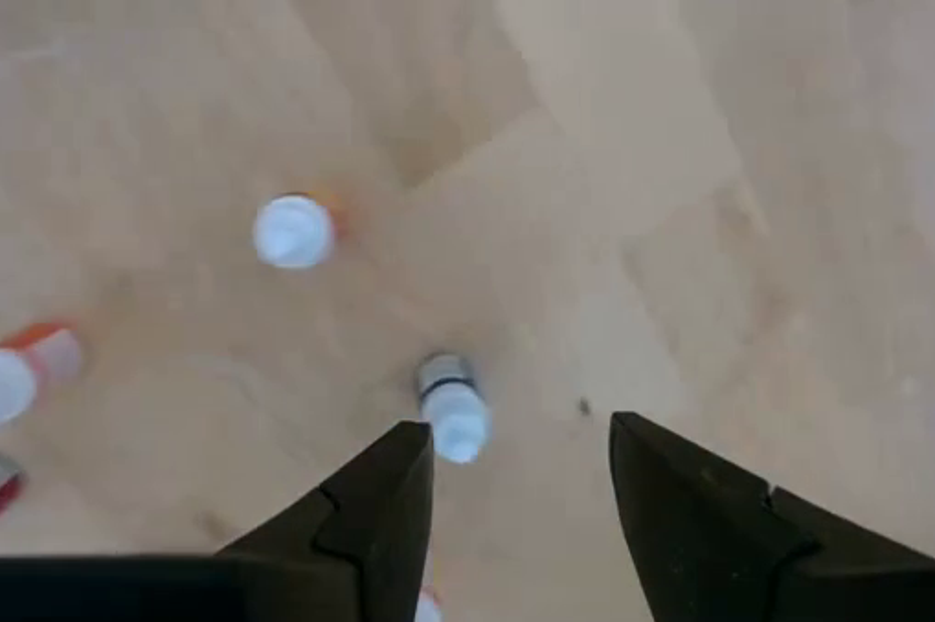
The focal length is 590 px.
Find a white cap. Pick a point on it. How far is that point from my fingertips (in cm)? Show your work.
Where the fingertips would meet: at (521, 433), depth ≈ 10.9 cm
White cap: at (292, 222), depth ≈ 13.3 cm
Forward = object depth - fingertip depth = 13.3 - 10.9 = 2.4 cm
Right of the fingertips ≈ -4.9 cm
Down from the fingertips ≈ -4.3 cm
Straight-line distance = √(forward² + right² + down²) = √(2.4² + (-4.9)² + (-4.3)²) = 6.9 cm
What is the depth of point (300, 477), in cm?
20.0
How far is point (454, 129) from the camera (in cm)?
17.9
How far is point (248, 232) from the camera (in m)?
0.18
